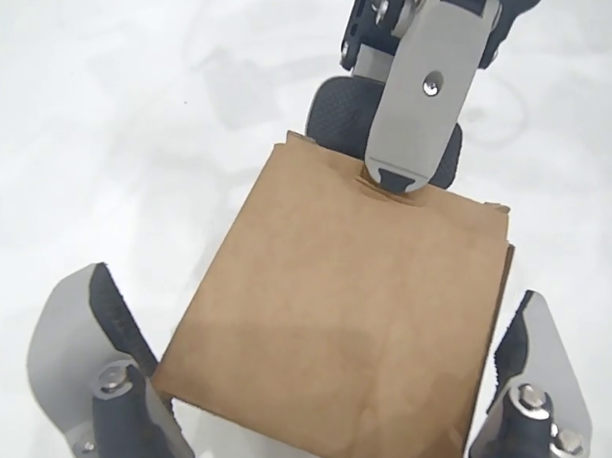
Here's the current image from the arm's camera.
need width of the carton
Round it. Say it as you would aloud.
Eight centimetres.
How far away from the viewer does the carton sit? Round it. Say it as you would aloud.
Ten centimetres.
